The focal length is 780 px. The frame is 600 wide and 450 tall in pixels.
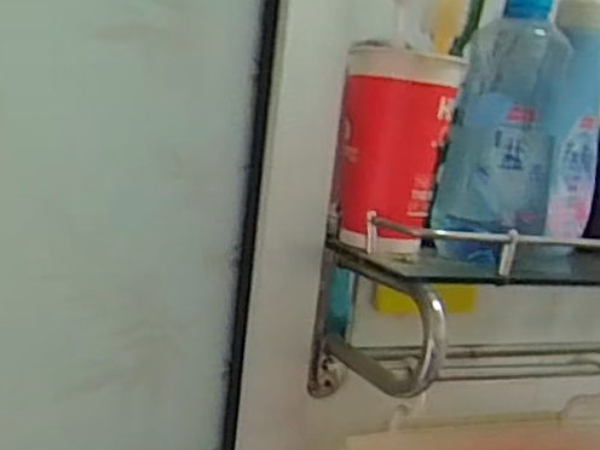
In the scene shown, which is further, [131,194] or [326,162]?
[326,162]

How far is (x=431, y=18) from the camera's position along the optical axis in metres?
0.520

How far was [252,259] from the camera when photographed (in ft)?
1.595

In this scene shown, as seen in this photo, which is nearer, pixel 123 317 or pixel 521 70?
pixel 123 317

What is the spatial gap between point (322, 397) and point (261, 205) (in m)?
0.210

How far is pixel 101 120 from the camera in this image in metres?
0.418

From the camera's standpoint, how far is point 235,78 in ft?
1.509

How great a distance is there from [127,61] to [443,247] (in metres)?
0.273

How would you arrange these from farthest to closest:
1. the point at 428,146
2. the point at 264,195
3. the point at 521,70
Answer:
the point at 521,70, the point at 428,146, the point at 264,195

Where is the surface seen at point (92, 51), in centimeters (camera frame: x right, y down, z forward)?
(-10.6, -8.7, 40.7)

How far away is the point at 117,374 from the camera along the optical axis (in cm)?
44.8

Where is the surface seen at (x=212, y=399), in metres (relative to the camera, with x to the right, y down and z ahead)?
(-0.057, 0.113, 0.492)

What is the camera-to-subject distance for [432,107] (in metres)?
0.531

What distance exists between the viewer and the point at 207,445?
0.498 m

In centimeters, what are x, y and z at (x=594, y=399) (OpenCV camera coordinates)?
(25.6, 15.3, 66.9)

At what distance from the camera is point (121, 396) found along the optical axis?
451 mm

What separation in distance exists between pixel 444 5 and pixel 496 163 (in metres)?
0.115

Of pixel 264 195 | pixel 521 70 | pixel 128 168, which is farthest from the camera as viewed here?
pixel 521 70

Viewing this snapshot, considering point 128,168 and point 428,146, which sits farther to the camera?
point 428,146

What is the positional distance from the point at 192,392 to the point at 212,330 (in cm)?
4.1

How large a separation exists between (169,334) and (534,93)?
0.337m

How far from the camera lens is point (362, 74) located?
0.546 meters

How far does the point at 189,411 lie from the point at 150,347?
5.4 centimetres
